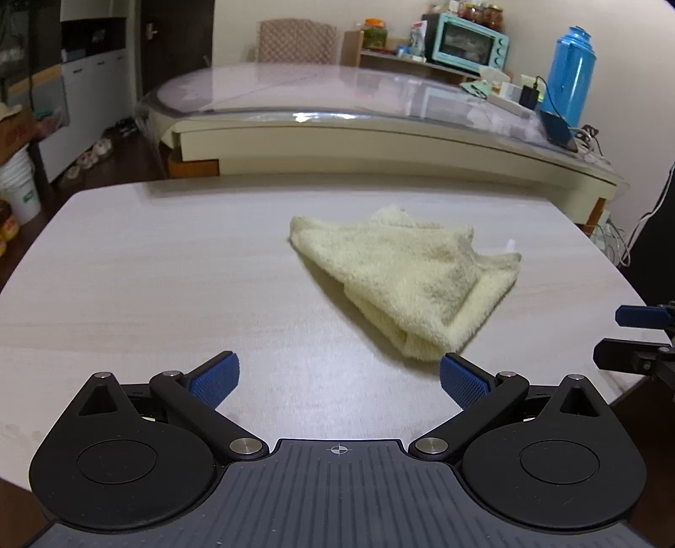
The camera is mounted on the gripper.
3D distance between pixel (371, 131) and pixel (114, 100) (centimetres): 307
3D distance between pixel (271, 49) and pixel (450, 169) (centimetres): 140
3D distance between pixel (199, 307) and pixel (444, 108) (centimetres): 53
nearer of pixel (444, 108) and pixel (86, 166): pixel (444, 108)
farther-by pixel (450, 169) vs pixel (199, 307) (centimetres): 23
